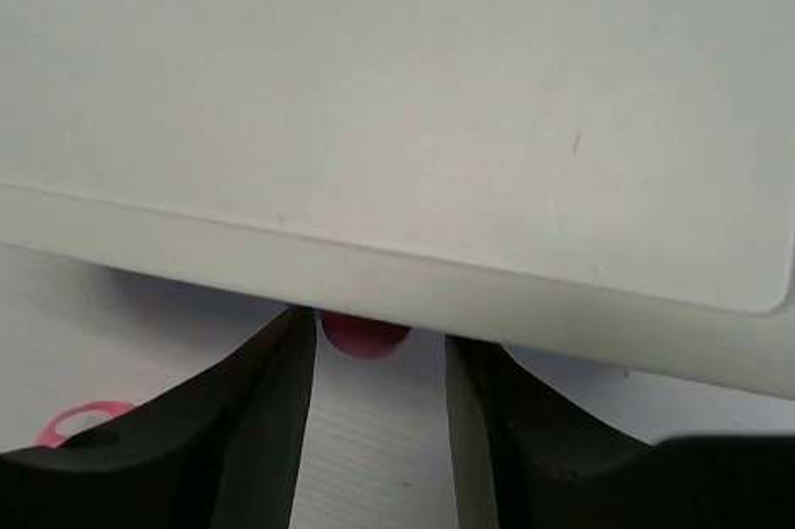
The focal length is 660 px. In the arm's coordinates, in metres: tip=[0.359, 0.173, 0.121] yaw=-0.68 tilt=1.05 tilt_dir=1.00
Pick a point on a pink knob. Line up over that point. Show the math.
Pink knob: at (361, 334)
Where the gripper would land: (378, 322)
Error right in the image ≈ 0.000 m
Error up in the image ≈ -0.003 m
Image right, in the arm's axes = (cos(yaw), sin(yaw)) = (cos(-0.68), sin(-0.68)) = (0.778, -0.629)
Image up, in the arm's axes = (-sin(yaw), cos(yaw)) = (0.629, 0.778)
Move = error right · image right + error up · image up = 0.000 · (0.778, -0.629) + (-0.003) · (0.629, 0.778) = (-0.002, -0.002) m
New position = tip + move = (0.359, 0.173) + (-0.002, -0.002) = (0.357, 0.171) m
Distance to move = √((-0.002)² + (-0.002)²) = 0.003 m
Lined up before moving (within 0.02 m)? 0.003 < 0.02, so yes
